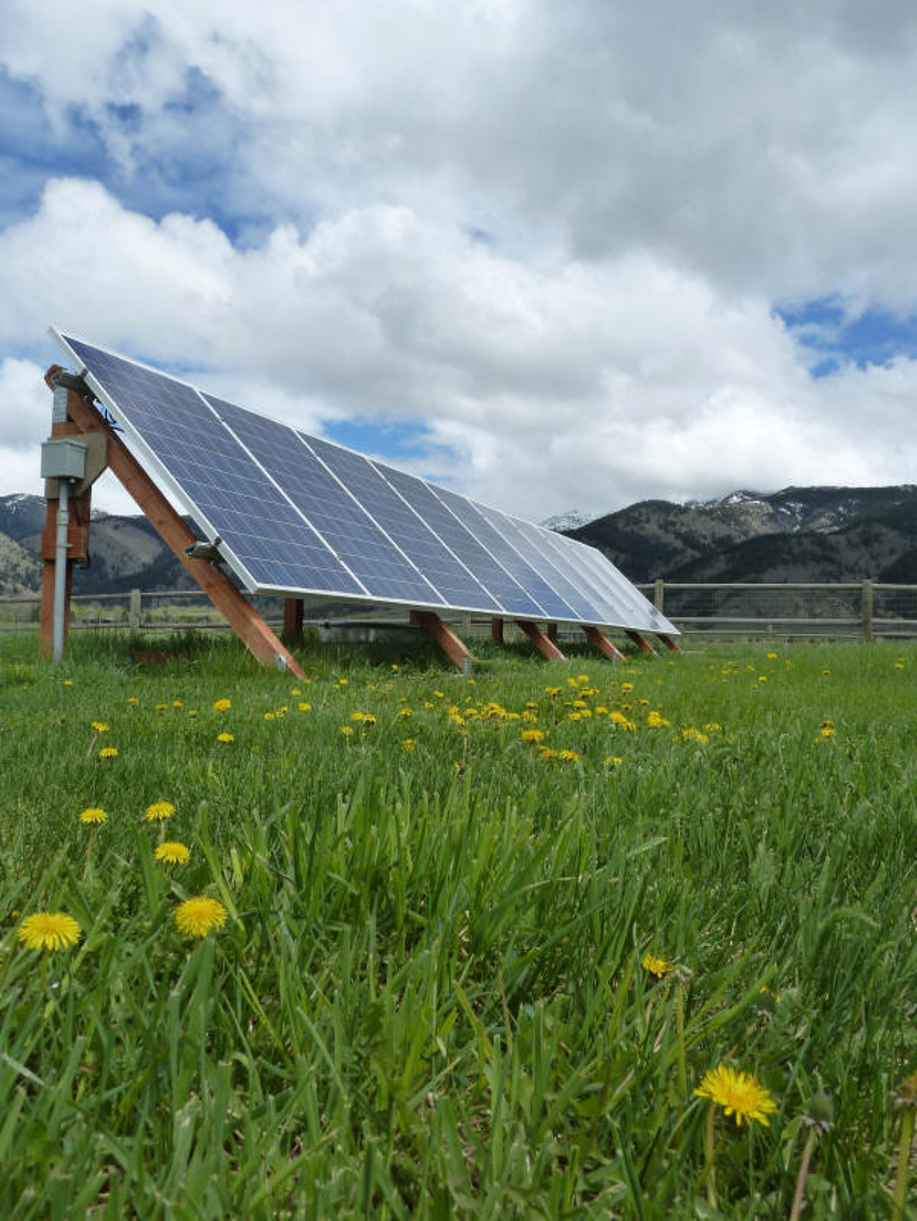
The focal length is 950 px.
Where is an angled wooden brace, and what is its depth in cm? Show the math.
Pixel: (181, 540)
Edges: (49, 369), (297, 677)
Size in the image = √((297 − 49)² + (677 − 369)²) = 395 px
Real size ≈ 192.6 cm
Distance from the camera = focal length × real size ÷ size in the image = 950 × 192.6 ÷ 395 = 463.2 cm
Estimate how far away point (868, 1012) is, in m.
1.60
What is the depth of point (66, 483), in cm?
521.6
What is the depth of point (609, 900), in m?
1.74
